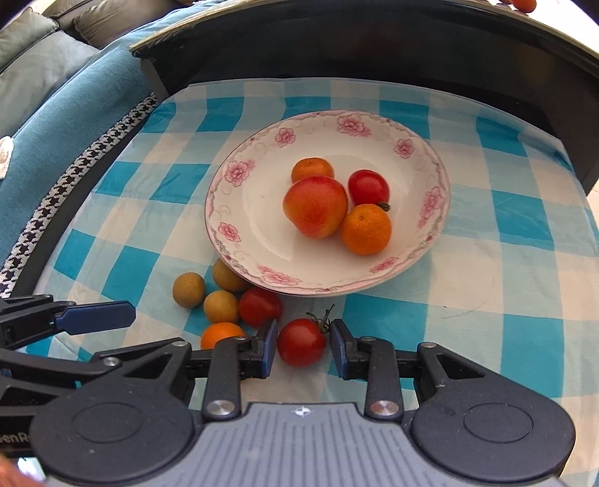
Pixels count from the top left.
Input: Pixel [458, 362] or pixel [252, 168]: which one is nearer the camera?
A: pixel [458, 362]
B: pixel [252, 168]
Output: A
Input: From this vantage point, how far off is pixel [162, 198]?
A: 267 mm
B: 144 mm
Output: A
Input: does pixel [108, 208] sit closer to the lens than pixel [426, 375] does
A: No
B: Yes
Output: A
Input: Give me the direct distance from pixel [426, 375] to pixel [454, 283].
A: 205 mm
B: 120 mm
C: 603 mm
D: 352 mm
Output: B
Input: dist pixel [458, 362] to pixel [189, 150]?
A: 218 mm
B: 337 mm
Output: B
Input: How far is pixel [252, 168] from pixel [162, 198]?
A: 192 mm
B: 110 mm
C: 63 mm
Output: B
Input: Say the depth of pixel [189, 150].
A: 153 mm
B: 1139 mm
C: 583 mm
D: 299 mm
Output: D
